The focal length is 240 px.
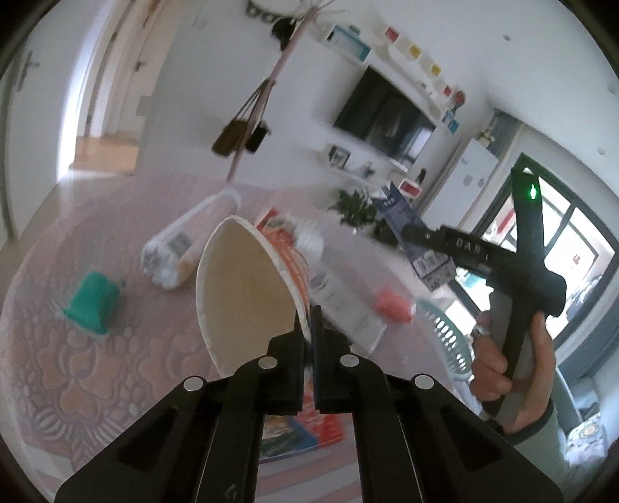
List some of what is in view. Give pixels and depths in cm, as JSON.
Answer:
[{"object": "orange paper cup", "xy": [248, 286], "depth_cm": 15.3}]

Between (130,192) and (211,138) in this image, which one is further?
(211,138)

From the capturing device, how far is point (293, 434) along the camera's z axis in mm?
139

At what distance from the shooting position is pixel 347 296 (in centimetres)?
25.4

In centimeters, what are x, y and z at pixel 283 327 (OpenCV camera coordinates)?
(-1.7, 4.6, 15.0)

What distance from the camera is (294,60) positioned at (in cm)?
122.9

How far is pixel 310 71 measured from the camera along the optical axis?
1.324m

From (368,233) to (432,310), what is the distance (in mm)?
2174

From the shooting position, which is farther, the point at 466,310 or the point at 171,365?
the point at 466,310

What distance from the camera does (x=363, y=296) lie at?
0.344 meters

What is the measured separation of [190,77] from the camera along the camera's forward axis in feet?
3.487

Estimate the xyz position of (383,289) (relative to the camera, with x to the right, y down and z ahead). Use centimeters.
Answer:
(12.6, 5.6, 38.7)

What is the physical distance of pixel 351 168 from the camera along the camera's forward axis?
2.063 meters

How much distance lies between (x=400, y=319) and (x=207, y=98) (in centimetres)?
164.4

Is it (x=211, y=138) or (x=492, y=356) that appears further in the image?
(x=211, y=138)

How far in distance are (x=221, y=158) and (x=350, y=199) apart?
1172 millimetres

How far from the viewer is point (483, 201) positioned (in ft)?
7.973

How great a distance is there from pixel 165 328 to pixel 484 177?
3.054 meters
